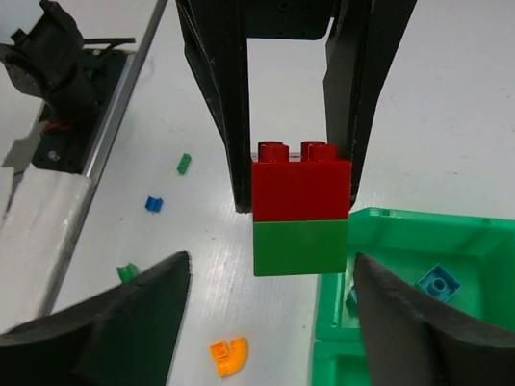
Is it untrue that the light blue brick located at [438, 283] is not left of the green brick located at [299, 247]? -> no
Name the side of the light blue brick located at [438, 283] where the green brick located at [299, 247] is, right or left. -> left
